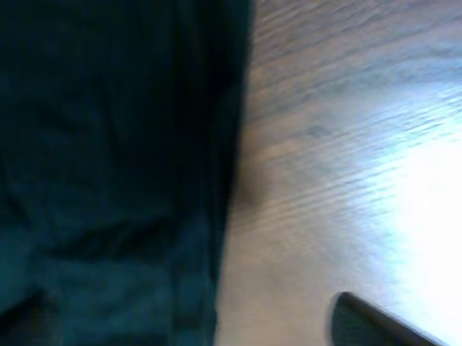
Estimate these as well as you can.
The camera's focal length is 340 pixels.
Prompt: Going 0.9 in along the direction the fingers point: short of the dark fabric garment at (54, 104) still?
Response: Yes

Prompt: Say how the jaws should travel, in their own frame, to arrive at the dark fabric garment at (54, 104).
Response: 0.047 m to the left / 0.049 m up / 0.040 m forward

